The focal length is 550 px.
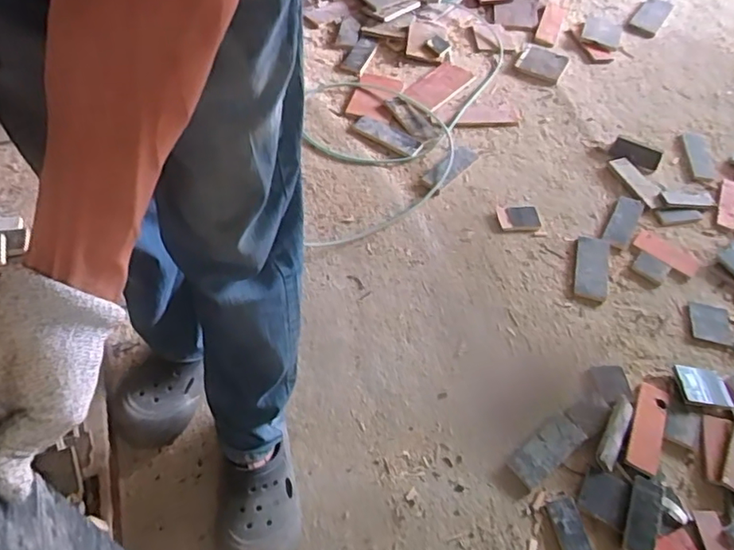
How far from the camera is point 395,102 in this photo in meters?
1.609

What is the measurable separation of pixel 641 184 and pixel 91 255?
1.394 metres

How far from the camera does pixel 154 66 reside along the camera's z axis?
290 millimetres

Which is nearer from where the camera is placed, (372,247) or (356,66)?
(372,247)

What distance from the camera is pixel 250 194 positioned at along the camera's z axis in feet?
1.775

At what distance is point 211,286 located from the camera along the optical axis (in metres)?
0.611

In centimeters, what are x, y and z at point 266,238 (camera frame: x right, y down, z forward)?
(-10.7, -3.9, 59.3)

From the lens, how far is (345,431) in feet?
3.242

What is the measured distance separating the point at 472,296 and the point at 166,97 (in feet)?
3.156

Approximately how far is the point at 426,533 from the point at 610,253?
2.584ft

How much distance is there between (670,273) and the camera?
1230 millimetres

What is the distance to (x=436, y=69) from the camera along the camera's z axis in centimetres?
169.7

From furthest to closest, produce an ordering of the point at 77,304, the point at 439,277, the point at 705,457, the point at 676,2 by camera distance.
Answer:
1. the point at 676,2
2. the point at 439,277
3. the point at 705,457
4. the point at 77,304

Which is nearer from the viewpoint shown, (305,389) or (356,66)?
(305,389)

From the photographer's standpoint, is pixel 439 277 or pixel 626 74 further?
pixel 626 74

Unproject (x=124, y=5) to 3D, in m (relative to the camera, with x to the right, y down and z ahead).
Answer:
(-0.120, -0.134, 0.278)

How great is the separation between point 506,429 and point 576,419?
133mm

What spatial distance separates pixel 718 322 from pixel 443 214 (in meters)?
0.659

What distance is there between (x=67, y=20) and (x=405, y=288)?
94.7 cm

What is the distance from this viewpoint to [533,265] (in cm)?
125.7

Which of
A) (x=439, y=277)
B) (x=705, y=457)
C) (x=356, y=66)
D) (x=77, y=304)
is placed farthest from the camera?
(x=356, y=66)

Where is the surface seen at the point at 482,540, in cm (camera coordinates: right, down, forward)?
(18.8, 43.2, 88.7)

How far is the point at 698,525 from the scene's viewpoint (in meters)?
0.904
